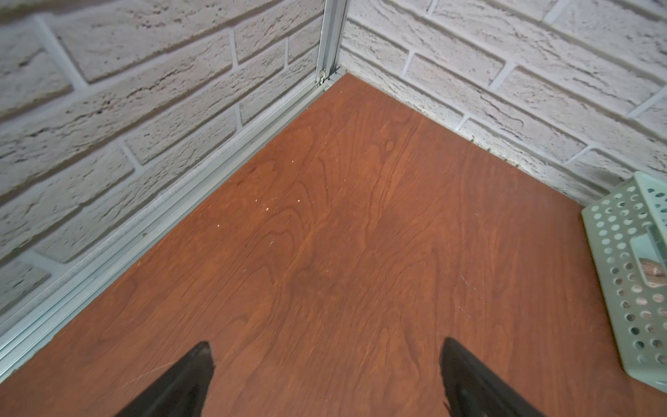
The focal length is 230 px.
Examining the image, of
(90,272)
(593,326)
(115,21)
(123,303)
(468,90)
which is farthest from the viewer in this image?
(468,90)

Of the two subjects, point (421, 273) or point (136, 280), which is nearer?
point (136, 280)

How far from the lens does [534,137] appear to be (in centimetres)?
39.9

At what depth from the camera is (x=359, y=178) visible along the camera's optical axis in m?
0.334

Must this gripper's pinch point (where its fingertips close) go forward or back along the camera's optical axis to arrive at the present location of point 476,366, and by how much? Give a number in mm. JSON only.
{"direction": "back", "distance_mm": 20}

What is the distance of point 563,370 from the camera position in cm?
25.7

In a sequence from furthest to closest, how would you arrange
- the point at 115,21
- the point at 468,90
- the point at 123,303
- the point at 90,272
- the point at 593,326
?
the point at 468,90 → the point at 593,326 → the point at 90,272 → the point at 123,303 → the point at 115,21

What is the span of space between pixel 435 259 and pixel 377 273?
8.2 centimetres

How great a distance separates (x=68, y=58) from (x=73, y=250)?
0.179 m

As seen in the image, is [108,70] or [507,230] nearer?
[108,70]

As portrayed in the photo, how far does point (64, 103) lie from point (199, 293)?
0.577 ft

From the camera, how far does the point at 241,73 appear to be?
31.7 centimetres

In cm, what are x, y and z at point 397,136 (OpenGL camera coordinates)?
(11.6, 12.2, -39.2)

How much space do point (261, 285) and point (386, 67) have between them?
0.427m

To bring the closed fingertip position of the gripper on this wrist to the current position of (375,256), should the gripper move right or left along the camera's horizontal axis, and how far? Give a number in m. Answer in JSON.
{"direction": "right", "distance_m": 0.056}

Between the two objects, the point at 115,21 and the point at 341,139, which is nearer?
the point at 115,21

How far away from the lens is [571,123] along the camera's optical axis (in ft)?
1.198

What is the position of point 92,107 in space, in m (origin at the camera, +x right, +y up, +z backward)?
(-0.195, 0.082, -0.192)

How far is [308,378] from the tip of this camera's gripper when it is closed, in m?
0.147

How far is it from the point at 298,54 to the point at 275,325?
15.79 inches

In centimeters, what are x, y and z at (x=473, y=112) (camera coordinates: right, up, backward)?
(25.9, 17.0, -41.9)

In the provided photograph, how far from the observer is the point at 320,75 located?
18.79 inches

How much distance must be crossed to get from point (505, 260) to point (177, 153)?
1.465ft

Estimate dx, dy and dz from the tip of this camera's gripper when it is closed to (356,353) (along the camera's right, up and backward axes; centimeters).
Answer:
(2.7, -7.7, -13.2)

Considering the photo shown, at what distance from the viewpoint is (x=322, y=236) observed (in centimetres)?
28.0

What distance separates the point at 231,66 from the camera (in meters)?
0.294

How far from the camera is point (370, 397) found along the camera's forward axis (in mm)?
212
